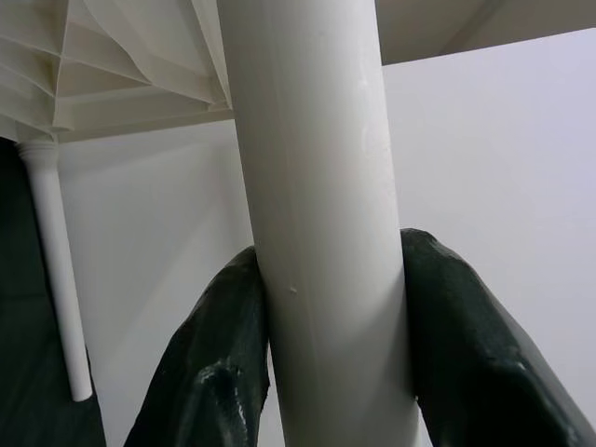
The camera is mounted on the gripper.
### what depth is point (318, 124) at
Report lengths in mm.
Measured from the camera, point (318, 124) is 70 millimeters away.

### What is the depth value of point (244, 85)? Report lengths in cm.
The range from the camera to point (244, 85) is 7.4 centimeters.

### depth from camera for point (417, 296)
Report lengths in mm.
The distance between the lens and point (417, 296) is 72 millimeters.

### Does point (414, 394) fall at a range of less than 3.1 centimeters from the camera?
No

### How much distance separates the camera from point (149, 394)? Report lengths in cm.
The distance from the camera to point (149, 394) is 6.0 centimeters.

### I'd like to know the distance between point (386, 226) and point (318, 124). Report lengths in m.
The actual distance between point (386, 226) and point (318, 124) is close to 0.024 meters.

